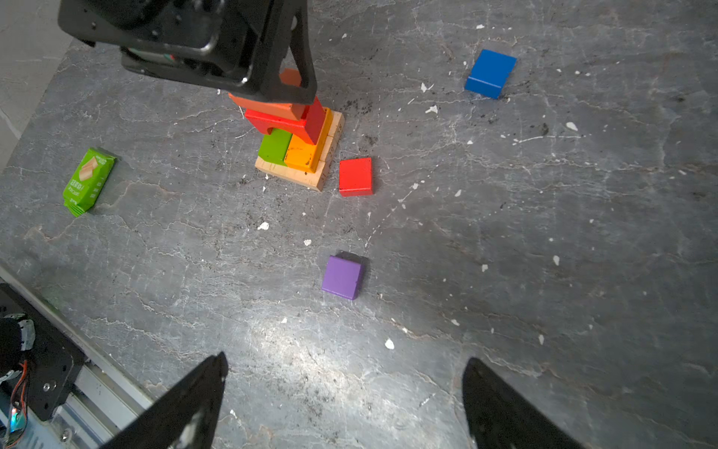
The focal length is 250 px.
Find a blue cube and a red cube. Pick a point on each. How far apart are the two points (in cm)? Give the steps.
Blue cube: pixel (490, 72), depth ~ 21.7 cm
Red cube: pixel (356, 176), depth ~ 23.0 cm
Gap in the image plane ~ 14.2 cm
Depth gap = 23.0 - 21.7 = 1.3 cm
Straight-line distance = sqrt(gap in the image plane**2 + depth gap**2) = sqrt(14.2**2 + 1.3**2) = 14.3 cm
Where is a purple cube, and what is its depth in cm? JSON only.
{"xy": [343, 277], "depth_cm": 21.6}
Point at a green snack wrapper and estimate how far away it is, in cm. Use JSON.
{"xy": [88, 180], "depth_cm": 32.2}
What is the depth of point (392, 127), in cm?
24.6
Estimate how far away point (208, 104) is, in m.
0.314
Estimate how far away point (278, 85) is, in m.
0.133
